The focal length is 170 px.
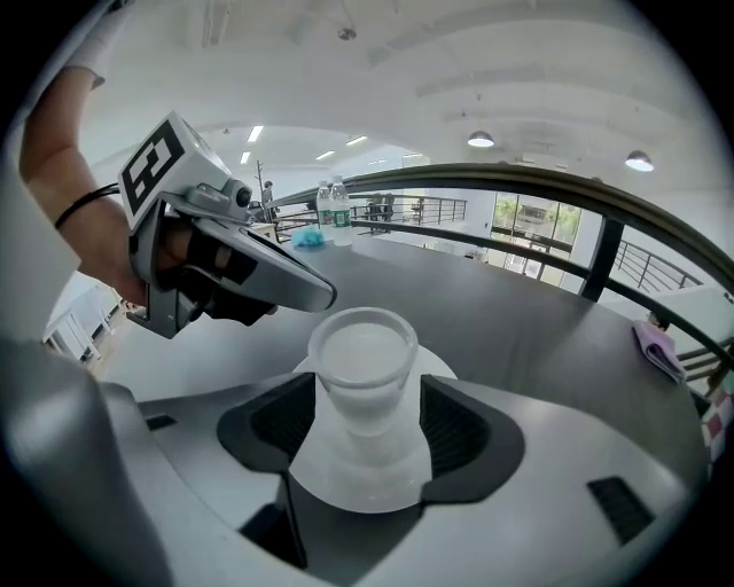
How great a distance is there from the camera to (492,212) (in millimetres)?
5620

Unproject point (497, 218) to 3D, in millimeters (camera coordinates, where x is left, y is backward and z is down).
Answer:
(-5200, -5673, -2933)

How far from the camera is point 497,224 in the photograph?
18.963ft

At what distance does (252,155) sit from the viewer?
4.358m

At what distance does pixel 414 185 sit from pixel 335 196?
1.010 ft

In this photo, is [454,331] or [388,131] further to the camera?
[388,131]

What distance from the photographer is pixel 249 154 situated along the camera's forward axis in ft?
13.856

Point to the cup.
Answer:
(365, 358)

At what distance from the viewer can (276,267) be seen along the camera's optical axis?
4.30 inches

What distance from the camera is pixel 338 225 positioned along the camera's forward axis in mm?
570

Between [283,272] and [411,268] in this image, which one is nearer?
[283,272]

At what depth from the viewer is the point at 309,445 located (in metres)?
0.100

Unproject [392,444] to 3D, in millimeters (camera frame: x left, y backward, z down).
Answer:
(-19, -100, 110)

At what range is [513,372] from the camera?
0.146 meters

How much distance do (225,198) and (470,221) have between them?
820.3cm

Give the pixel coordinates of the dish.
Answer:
[365, 491]

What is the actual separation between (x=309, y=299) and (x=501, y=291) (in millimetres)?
343

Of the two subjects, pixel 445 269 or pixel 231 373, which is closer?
pixel 231 373

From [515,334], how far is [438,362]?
13.4cm
